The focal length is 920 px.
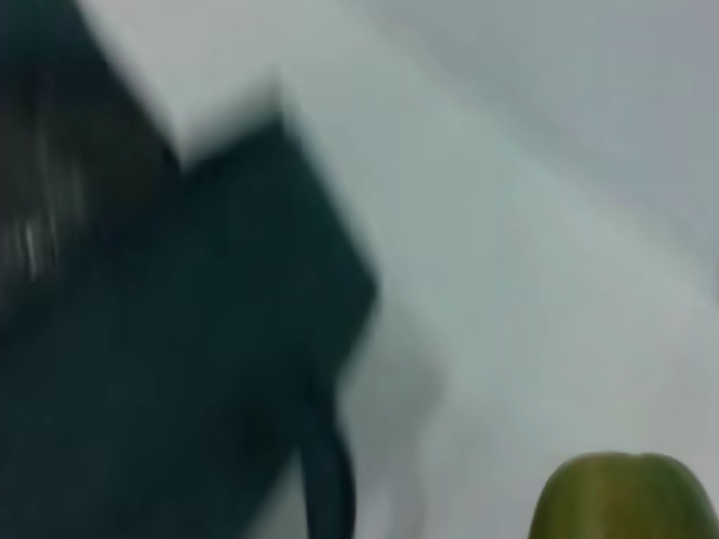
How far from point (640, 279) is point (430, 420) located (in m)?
0.121

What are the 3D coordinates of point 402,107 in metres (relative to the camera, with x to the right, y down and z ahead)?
(0.024, -0.088, 0.504)

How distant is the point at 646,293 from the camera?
1.373ft

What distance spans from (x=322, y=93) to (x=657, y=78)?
0.195 m

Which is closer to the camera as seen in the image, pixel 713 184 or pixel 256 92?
pixel 713 184

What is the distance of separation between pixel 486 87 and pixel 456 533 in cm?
23.9

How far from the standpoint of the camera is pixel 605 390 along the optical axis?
39.3cm

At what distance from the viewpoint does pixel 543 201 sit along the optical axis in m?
0.457

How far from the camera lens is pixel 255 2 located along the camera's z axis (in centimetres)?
56.9

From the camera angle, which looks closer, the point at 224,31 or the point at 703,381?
the point at 703,381

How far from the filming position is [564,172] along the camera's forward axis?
46.7cm

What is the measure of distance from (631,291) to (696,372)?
4.7 centimetres

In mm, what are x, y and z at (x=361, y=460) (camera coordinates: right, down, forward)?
(1, 78, 377)

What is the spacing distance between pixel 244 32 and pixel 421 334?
0.762 ft

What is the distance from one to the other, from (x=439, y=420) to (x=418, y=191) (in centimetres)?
12.8

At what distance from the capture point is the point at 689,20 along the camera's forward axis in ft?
1.125

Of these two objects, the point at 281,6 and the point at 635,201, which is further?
the point at 281,6

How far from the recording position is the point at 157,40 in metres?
0.548

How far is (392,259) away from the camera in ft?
1.452

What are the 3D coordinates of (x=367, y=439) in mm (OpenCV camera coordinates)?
(3, 71, 383)

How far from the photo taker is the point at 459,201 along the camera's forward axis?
45.7 centimetres
